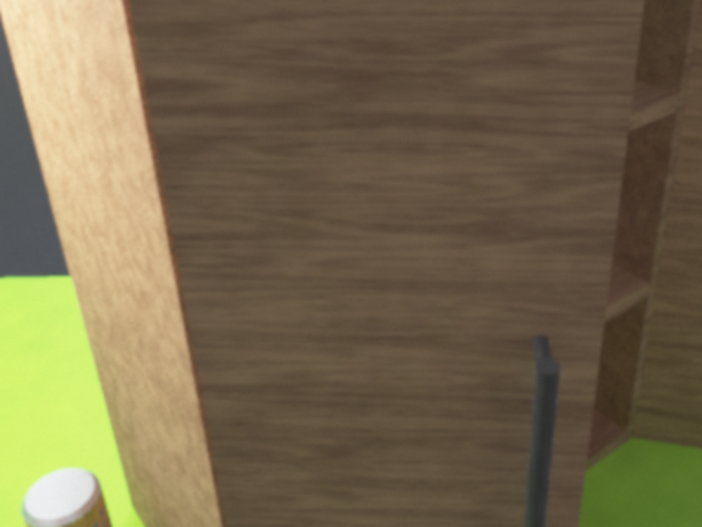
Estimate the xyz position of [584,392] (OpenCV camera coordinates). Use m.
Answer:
(0.117, 0.065, 0.400)

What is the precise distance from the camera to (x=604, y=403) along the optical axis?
0.788m

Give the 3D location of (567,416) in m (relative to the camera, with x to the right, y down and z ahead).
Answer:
(0.111, 0.078, 0.410)

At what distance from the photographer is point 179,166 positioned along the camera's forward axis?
35.7 cm

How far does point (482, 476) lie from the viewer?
1.443ft

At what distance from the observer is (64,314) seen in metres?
1.022

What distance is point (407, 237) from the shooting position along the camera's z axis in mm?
363

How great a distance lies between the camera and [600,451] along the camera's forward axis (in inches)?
29.84

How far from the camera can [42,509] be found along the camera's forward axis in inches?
23.42

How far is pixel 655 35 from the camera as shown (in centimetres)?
58.5

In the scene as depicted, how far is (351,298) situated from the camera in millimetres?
385
